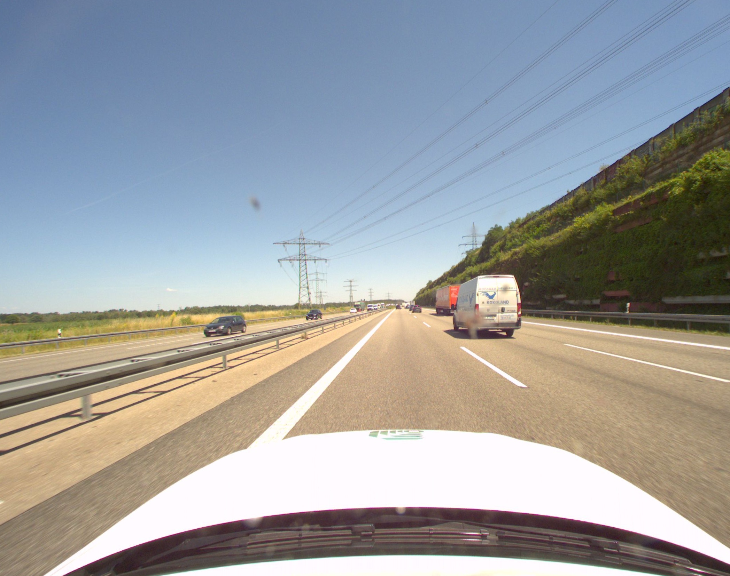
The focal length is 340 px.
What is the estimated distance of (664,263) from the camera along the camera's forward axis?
19572 mm

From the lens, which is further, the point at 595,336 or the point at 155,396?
the point at 595,336

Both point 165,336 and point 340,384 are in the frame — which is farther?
point 165,336

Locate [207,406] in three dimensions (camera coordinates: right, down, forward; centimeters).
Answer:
(-245, 184, 544)

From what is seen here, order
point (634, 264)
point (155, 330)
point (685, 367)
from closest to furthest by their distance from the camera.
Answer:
1. point (685, 367)
2. point (634, 264)
3. point (155, 330)

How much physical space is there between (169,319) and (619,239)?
44571mm

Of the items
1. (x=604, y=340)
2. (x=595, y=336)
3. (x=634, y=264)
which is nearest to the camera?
(x=604, y=340)

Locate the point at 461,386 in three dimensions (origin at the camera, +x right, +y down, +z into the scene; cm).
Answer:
(184, 184, 613)

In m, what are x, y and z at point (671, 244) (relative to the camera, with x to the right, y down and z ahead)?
(18.87, -2.66, 19.38)

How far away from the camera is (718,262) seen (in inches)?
658

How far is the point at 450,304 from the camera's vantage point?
41465 mm

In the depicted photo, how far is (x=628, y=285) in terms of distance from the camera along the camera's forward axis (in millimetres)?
22583

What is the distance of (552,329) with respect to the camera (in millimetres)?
17338

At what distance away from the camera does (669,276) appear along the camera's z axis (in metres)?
19.3

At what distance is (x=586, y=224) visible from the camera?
93.3ft

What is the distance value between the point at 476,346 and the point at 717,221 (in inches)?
647

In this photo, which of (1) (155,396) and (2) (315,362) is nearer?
(1) (155,396)

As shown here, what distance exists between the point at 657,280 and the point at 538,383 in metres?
21.0

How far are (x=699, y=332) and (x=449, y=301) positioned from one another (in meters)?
29.7

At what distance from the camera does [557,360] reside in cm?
831

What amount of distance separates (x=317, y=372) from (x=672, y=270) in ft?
74.9

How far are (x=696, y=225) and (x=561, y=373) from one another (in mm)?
18723

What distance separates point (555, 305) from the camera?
3345 cm
